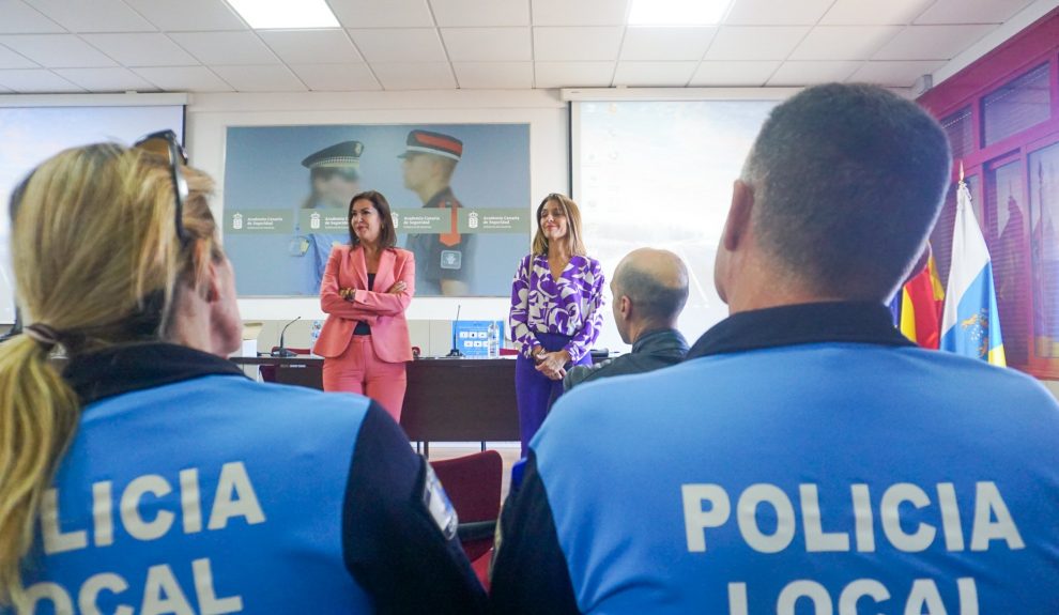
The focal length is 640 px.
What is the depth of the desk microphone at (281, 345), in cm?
390.8
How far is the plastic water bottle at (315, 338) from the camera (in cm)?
489.5
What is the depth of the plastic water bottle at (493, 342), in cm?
473.8
